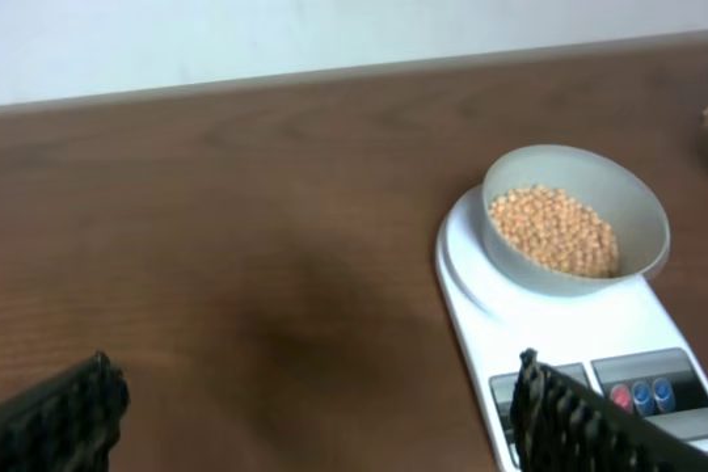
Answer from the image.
**from the fingertips, is the bowl at x=565, y=168 under 60cm away
(A) No
(B) Yes**
(B)

**For the scale at x=603, y=334, what's the left/right correction for the gripper?
(A) 19.6cm to the left
(B) 19.6cm to the right**
(B)

